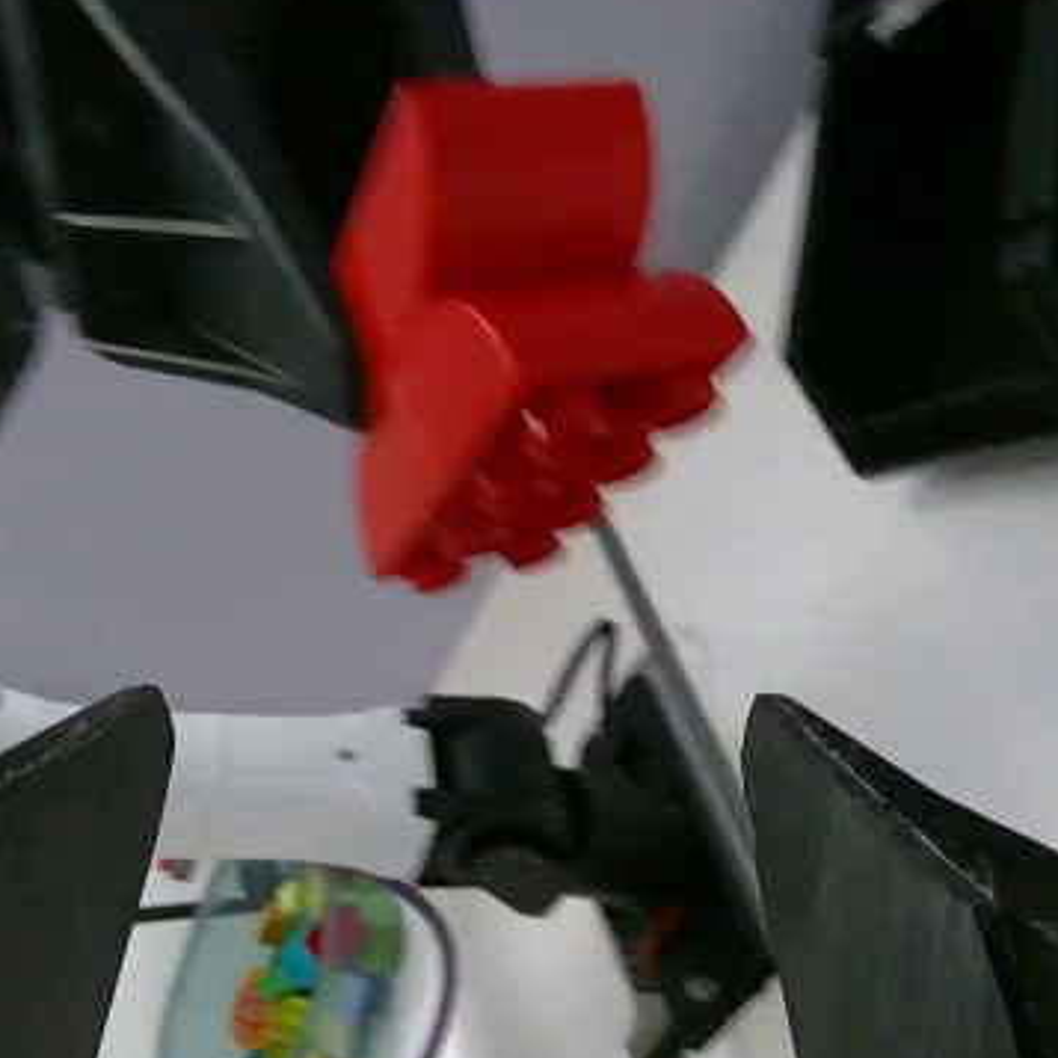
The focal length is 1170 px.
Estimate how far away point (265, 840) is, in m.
0.49
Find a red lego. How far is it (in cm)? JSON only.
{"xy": [526, 354], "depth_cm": 12.6}
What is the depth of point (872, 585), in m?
0.51
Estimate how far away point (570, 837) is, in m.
0.53
